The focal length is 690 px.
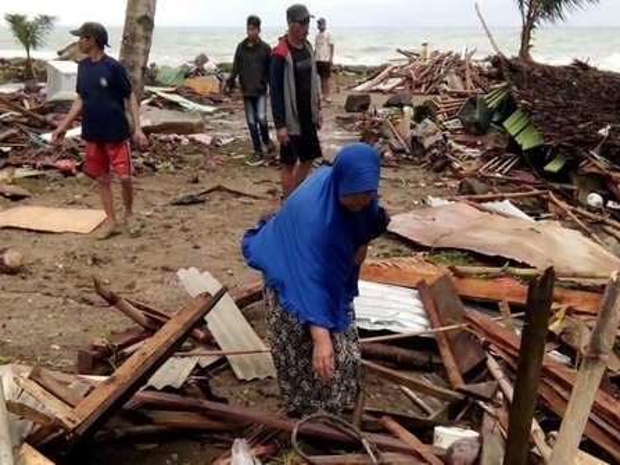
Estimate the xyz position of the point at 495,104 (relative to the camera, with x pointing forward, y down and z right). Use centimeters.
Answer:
(1193, -224, 326)

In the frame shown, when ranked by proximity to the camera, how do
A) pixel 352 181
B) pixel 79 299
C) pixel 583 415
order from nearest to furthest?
pixel 583 415 → pixel 352 181 → pixel 79 299

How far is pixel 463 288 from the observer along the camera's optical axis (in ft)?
17.2

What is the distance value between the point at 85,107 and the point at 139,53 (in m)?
4.27

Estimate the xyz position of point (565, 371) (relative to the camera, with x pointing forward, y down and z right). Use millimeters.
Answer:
(3830, 782, 1439)

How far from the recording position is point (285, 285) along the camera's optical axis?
3.27m

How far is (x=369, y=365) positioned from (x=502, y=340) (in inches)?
34.1

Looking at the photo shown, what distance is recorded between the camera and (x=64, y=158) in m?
9.59

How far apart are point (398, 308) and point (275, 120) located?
3113 millimetres

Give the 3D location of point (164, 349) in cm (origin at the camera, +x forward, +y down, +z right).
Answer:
(347, 58, -73)

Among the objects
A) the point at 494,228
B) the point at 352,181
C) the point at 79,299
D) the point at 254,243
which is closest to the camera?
the point at 352,181

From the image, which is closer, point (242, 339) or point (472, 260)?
point (242, 339)

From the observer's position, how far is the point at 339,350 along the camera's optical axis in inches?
137

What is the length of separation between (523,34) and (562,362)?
17877mm

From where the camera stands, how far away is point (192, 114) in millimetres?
13792

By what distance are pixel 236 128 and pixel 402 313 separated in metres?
9.84

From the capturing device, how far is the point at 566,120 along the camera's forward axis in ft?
32.3

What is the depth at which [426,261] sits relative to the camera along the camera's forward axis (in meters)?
5.85

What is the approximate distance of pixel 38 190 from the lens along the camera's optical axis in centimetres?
857

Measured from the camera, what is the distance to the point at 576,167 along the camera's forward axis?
365 inches

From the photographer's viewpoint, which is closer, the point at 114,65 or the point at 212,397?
the point at 212,397

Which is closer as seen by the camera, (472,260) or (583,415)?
(583,415)

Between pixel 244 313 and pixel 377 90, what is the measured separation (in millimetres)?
16375
